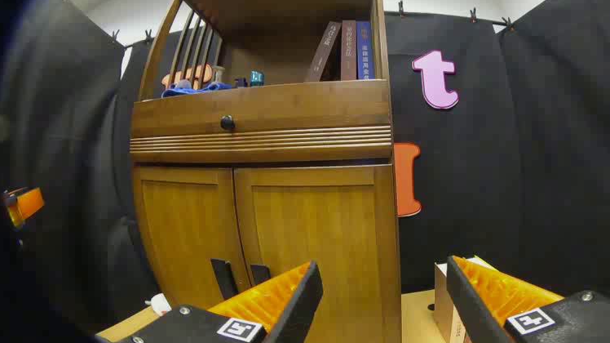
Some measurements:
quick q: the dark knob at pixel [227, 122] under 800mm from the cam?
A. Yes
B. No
A
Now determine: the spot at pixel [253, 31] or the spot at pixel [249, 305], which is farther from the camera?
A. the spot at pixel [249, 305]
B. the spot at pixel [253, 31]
B
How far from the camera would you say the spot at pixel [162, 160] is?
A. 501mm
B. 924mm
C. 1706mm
A
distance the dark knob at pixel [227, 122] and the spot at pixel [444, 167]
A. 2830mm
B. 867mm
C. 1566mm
B
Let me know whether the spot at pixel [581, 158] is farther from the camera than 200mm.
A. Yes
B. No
A
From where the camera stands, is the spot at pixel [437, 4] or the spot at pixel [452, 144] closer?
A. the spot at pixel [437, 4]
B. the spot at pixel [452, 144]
B
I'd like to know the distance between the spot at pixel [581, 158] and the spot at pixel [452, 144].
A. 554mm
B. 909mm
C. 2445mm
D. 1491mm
A
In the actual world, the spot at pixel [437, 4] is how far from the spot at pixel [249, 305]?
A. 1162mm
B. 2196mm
B
